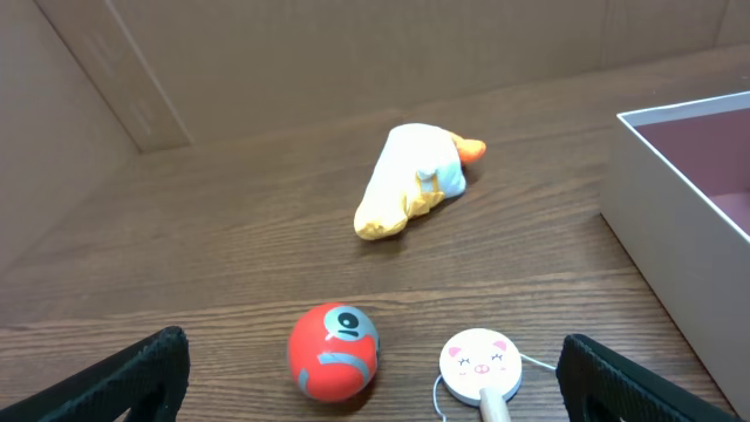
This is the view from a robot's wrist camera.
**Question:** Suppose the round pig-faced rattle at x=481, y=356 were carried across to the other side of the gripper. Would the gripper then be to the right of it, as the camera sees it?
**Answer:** yes

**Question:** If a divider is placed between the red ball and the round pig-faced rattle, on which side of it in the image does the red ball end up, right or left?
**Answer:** left

